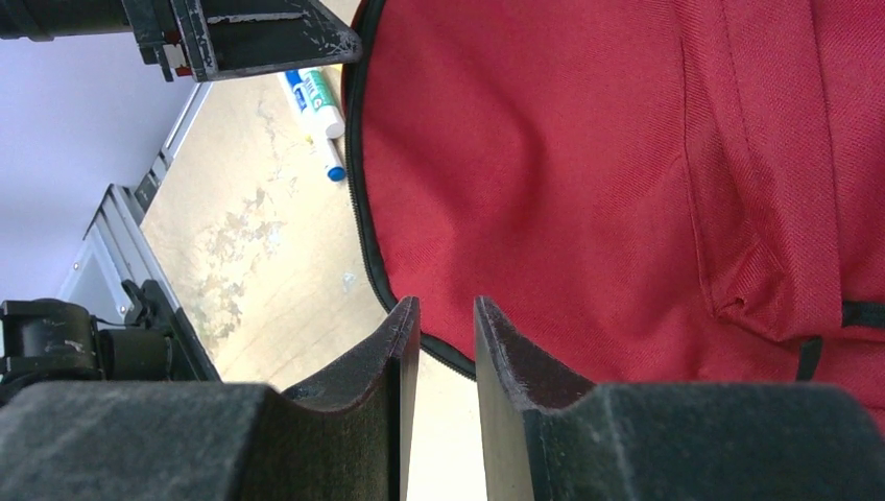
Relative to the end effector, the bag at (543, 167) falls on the right.
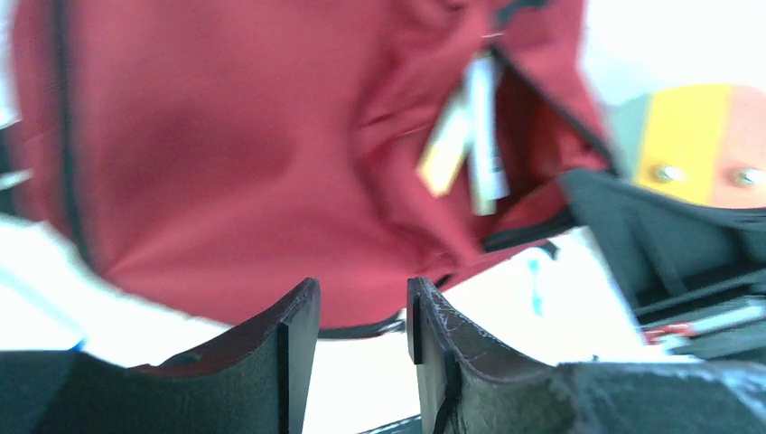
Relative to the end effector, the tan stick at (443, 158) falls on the right.
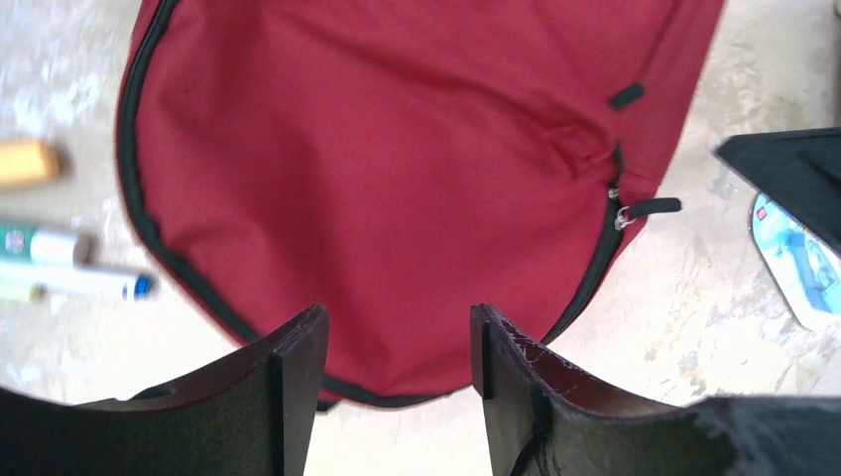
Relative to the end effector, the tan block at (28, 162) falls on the left.
